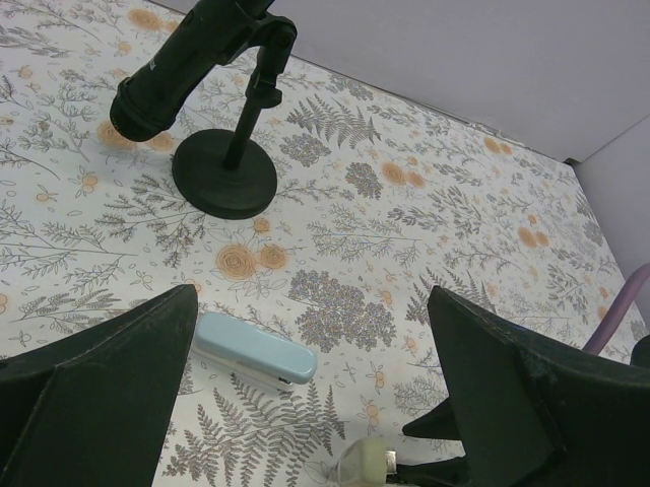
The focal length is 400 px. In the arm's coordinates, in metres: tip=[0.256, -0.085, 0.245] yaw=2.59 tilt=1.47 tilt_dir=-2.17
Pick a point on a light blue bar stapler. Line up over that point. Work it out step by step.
Light blue bar stapler: pixel (274, 360)
Spot straight below the gripper: (188, 407)
Offset right in the picture ≈ 0.053 m
Offset up in the picture ≈ 0.032 m
Picture right, in the arm's axes = (cos(yaw), sin(yaw)) = (cos(2.59), sin(2.59)) = (-0.852, 0.524)
Picture up, in the arm's axes = (-sin(yaw), cos(yaw)) = (-0.524, -0.852)
Move = offset right × picture right + offset up × picture up = 0.053 × (-0.852, 0.524) + 0.032 × (-0.524, -0.852) = (-0.062, 0.001) m
Goal = tip + move = (0.256, -0.085) + (-0.062, 0.001) = (0.194, -0.084) m
Distance to move = √((-0.062)² + 0.001²) = 0.062 m
Lined up already (within 0.02 m)? 0.062 ≥ 0.02, so no
